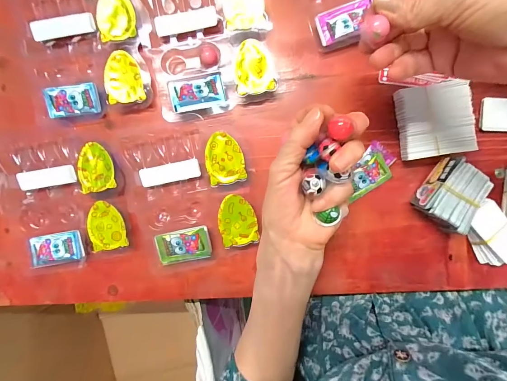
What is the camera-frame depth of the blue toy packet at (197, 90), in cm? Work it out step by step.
Edges: (170, 98), (224, 87)
Actual size parallel to the image plane ≈ 5.8 cm
Size in the image = sqrt((224 - 170)^2 + (98 - 87)^2) = 55 px
Focal length ≈ 280 px
Distance from the camera = focal length * actual size / size in the image = 280 * 5.8 / 55 = 29.5 cm
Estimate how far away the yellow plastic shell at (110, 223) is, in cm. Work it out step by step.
Edges: (100, 200), (110, 250)
Actual size parallel to the image plane ≈ 5.4 cm
Size in the image = sqrt((110 - 100)^2 + (250 - 200)^2) = 51 px
Distance from the camera = focal length * actual size / size in the image = 280 * 5.4 / 51 = 29.6 cm
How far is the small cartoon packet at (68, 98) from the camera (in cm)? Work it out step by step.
Edges: (45, 104), (99, 97)
Actual size parallel to the image plane ≈ 5.9 cm
Size in the image = sqrt((99 - 45)^2 + (104 - 97)^2) = 54 px
Distance from the camera = focal length * actual size / size in the image = 280 * 5.9 / 54 = 30.6 cm
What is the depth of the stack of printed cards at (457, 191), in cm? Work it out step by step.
Edges: (474, 166), (435, 221)
Actual size parallel to the image plane ≈ 6.6 cm
Size in the image = sqrt((474 - 435)^2 + (221 - 166)^2) = 67 px
Distance from the camera = focal length * actual size / size in the image = 280 * 6.6 / 67 = 27.6 cm
